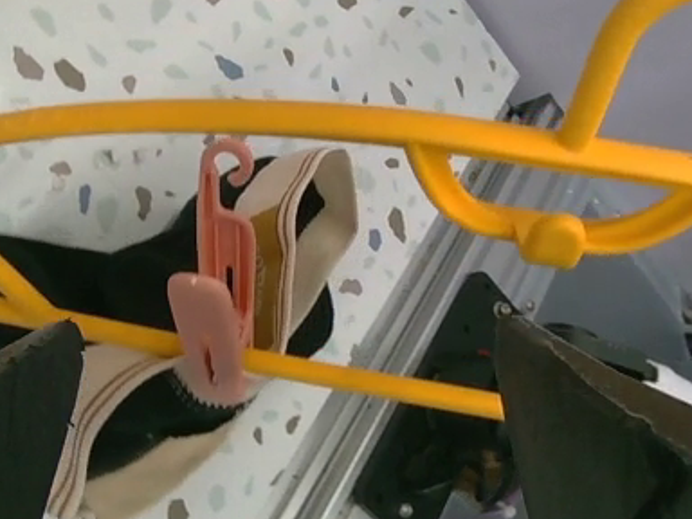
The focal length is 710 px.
Operator: how far the pink clip near (213, 301) from gripper fingers
Answer in mm.
Robot: 28 mm.
